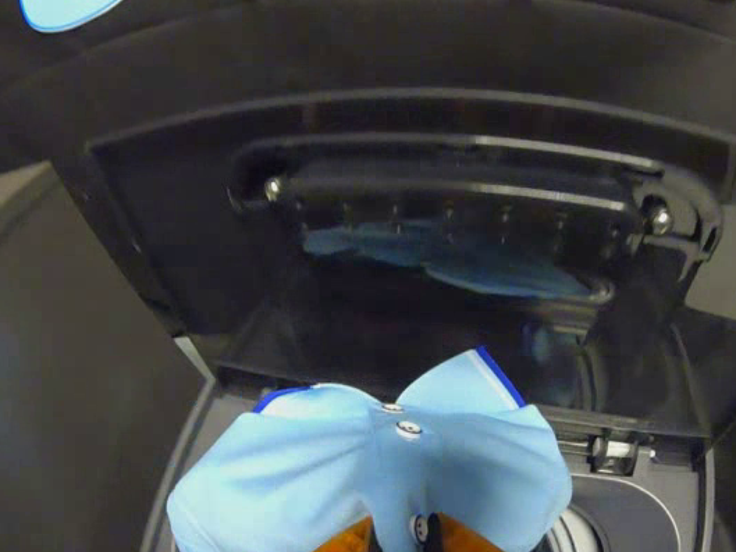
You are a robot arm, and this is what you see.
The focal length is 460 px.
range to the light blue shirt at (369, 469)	5.8 in
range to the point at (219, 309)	10.9 in
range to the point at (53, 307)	9.0 in
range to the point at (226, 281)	10.2 in
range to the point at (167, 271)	10.8 in
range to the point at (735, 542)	7.3 in
